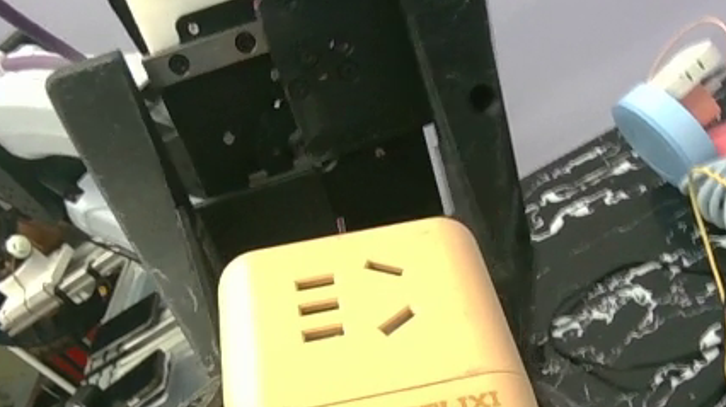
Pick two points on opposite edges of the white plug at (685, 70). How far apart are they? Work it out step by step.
Actual size ~ 5.2 cm
Opposite edges: (661, 89), (716, 48)
Apparent size = sqrt((716 - 661)**2 + (89 - 48)**2) = 69 px
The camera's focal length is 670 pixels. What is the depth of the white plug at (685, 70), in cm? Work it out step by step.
Distance from the camera = focal length * actual size / apparent size = 670 * 5.2 / 69 = 50.5 cm
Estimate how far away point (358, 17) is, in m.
0.18
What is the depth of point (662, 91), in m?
0.54
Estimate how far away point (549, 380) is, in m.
0.54
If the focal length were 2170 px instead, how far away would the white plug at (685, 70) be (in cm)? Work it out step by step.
Distance from the camera = focal length * actual size / apparent size = 2170 * 5.2 / 69 = 163.5 cm
